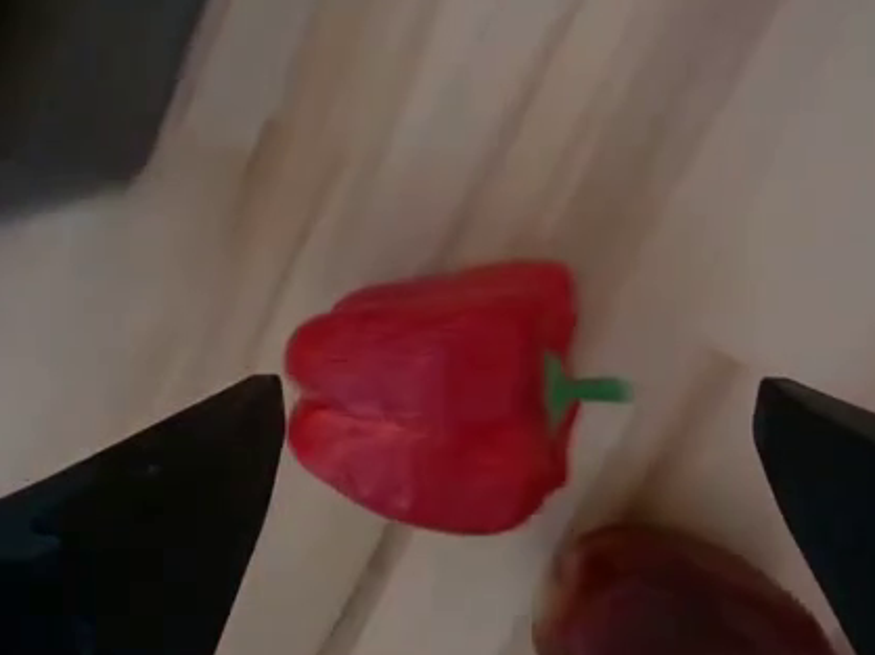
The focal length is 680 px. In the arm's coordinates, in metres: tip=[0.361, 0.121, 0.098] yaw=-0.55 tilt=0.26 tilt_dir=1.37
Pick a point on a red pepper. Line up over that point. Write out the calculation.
Red pepper: pixel (434, 394)
Where the gripper would land: (533, 353)
Offset right in the image ≈ -0.023 m
Offset up in the image ≈ -0.008 m
Image right, in the arm's axes = (cos(yaw), sin(yaw)) = (cos(-0.55), sin(-0.55)) = (0.853, -0.523)
Image up, in the arm's axes = (-sin(yaw), cos(yaw)) = (0.523, 0.853)
Move = offset right × image right + offset up × image up = -0.023 × (0.853, -0.523) + (-0.008) × (0.523, 0.853) = (-0.024, 0.005) m
New position = tip + move = (0.361, 0.121) + (-0.024, 0.005) = (0.337, 0.126) m
Distance to move = √((-0.024)² + 0.005²) = 0.025 m
Lined up before the move (within 0.02 m)? 0.025 ≥ 0.02, so no
